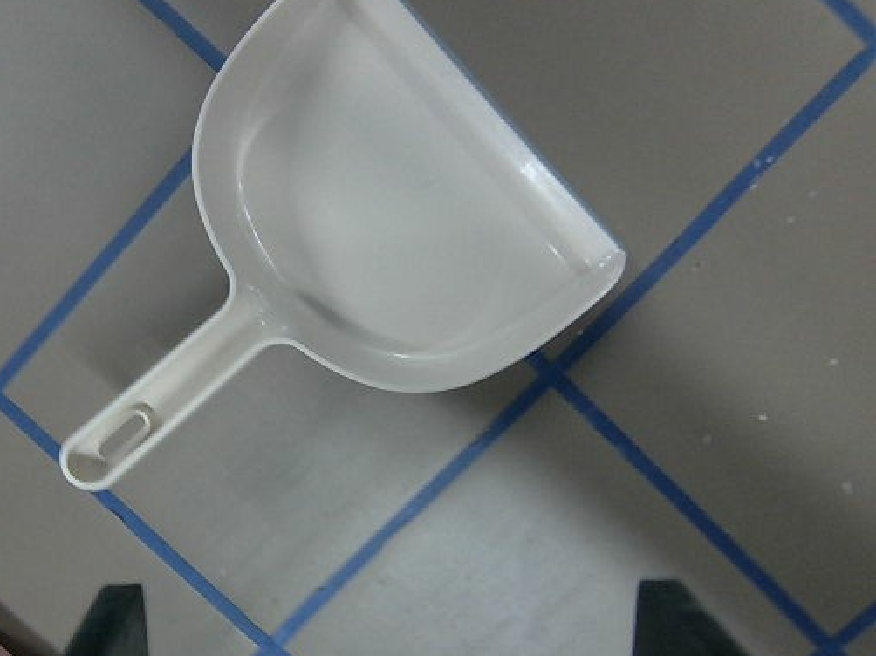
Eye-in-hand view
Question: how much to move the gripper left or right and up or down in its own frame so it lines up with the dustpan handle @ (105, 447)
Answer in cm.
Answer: Left by 13.1cm, down by 4.0cm

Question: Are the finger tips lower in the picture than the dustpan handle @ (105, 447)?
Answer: Yes

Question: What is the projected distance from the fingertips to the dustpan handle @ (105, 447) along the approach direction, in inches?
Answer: ~9.6in

